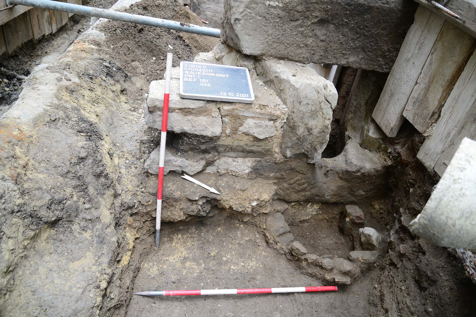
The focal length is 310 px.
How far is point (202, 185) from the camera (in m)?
2.570
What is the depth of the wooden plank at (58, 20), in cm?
455.5
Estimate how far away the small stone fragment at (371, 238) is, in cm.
275.2
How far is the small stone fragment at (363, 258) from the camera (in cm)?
264.1
